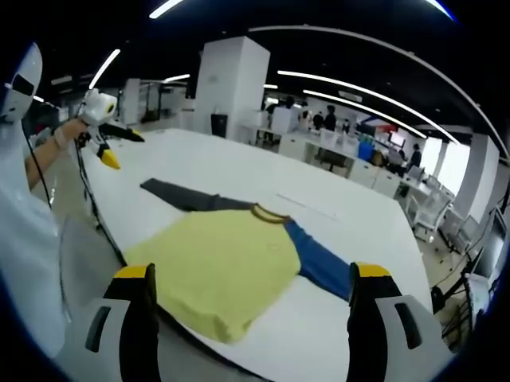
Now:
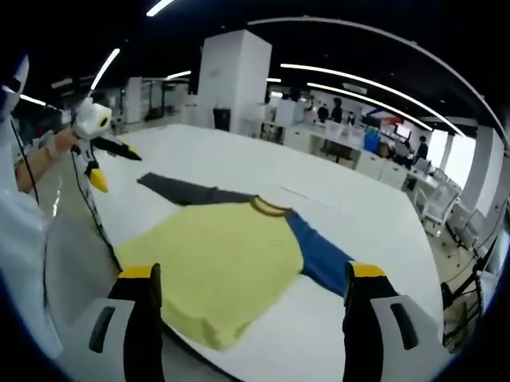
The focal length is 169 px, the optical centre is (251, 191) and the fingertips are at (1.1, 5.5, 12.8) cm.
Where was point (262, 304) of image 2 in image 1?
[265, 302]
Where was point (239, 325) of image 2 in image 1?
[245, 321]
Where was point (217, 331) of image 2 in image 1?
[227, 326]
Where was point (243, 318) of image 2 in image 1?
[247, 316]
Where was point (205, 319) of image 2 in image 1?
[216, 315]
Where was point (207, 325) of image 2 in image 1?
[218, 321]
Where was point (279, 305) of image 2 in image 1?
[278, 305]
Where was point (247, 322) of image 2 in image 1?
[251, 319]
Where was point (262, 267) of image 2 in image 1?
[263, 269]
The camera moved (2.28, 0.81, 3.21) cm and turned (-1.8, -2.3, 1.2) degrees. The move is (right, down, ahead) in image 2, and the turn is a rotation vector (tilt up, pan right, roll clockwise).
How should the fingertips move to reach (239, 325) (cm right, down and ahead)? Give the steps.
Match in image 1: (245, 321)
Lens distortion: too large to triangulate
Depth by eye ~ 20.0 cm
Right of the camera ~ -1.9 cm
Down from the camera ~ 20.8 cm
Offset = (right, down, depth) - fingertips = (-1.9, 20.8, 20.0) - (1.1, 5.5, 12.8) = (-3.0, 15.3, 7.2) cm
Between the fingers? no
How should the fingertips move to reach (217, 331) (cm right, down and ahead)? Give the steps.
Match in image 1: (227, 326)
Lens distortion: too large to triangulate
Depth by eye ~ 18.1 cm
Right of the camera ~ -5.1 cm
Down from the camera ~ 20.6 cm
Offset = (right, down, depth) - fingertips = (-5.1, 20.6, 18.1) - (1.1, 5.5, 12.8) = (-6.2, 15.1, 5.3) cm
Between the fingers? no
